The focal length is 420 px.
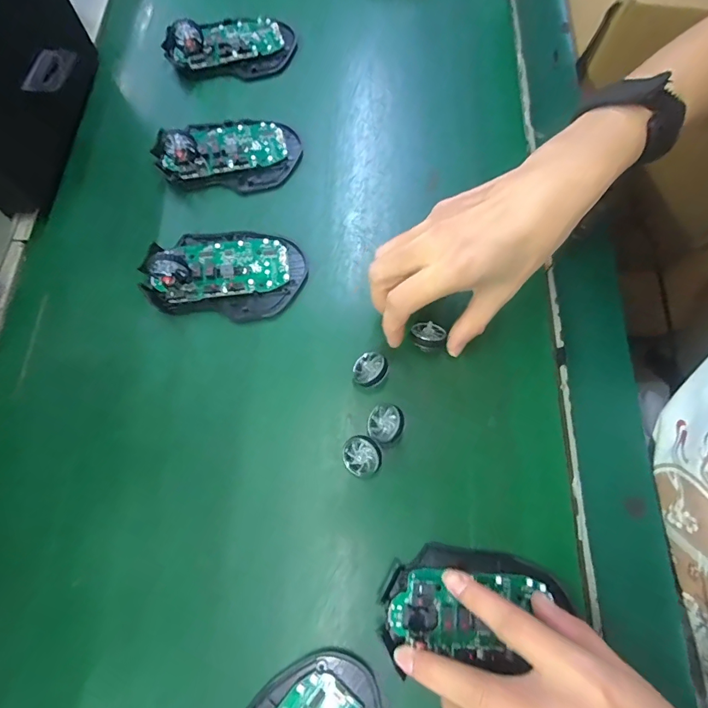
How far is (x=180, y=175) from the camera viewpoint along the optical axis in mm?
352

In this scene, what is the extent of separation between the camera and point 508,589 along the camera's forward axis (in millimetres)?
247

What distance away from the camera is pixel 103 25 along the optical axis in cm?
43.2

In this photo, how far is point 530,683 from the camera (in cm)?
19.5

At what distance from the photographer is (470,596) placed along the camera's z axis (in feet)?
0.760

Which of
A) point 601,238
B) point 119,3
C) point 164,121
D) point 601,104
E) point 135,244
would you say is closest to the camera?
point 601,104

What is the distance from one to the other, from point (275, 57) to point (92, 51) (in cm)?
16.2

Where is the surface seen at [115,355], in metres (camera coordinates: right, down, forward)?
(-0.168, 0.001, 0.303)

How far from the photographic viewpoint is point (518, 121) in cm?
39.4

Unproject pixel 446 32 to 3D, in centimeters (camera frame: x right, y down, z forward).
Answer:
(9.4, -32.4, 43.2)

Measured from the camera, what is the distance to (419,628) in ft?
0.798

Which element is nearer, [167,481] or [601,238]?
[167,481]

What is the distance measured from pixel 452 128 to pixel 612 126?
7.05 inches

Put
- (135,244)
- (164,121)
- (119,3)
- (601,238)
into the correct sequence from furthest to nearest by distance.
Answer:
1. (119,3)
2. (164,121)
3. (135,244)
4. (601,238)

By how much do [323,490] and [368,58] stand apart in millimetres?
403

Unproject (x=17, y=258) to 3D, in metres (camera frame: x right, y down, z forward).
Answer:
(-0.256, -0.072, 0.334)

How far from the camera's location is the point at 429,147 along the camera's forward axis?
1.259ft

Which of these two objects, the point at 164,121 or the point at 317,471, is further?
the point at 164,121

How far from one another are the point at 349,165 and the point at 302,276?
11.9cm

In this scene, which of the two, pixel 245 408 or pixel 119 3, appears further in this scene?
pixel 119 3

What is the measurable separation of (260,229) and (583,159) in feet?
0.756

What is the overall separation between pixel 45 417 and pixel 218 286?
14.4 centimetres

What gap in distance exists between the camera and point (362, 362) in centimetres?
28.9
